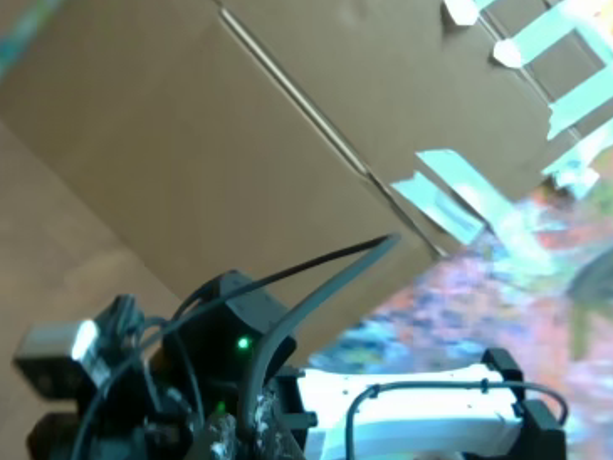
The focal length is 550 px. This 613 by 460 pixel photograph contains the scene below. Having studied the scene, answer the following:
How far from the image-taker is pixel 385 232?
1.046 meters

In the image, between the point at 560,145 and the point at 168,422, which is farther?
the point at 560,145

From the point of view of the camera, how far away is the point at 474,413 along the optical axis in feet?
1.467

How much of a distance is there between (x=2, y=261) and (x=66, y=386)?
542mm

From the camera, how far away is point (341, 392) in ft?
1.410

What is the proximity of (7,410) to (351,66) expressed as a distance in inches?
29.28

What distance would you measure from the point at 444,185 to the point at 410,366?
380mm

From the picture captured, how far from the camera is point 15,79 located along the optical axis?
96.7 centimetres

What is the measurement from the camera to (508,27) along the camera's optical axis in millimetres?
948

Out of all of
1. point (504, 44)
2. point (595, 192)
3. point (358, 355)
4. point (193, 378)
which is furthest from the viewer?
point (358, 355)

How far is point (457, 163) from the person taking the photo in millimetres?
1010

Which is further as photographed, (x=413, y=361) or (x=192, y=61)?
(x=413, y=361)

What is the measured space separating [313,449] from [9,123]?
35.06 inches

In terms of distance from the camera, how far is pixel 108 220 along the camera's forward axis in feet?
3.401

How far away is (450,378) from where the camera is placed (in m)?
0.470

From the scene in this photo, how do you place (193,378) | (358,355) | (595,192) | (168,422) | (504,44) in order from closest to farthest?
(168,422), (193,378), (504,44), (595,192), (358,355)

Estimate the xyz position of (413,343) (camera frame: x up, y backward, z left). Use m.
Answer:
(-0.229, -1.118, -0.213)

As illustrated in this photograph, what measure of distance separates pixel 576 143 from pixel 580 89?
0.091m

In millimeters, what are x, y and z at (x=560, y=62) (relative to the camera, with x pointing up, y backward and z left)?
(279, -964, -422)

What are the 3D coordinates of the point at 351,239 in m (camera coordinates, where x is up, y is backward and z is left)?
(-0.018, -1.049, -0.083)

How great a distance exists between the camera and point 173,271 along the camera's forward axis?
1.064m

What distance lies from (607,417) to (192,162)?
0.985 meters

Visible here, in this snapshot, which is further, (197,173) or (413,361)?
(413,361)
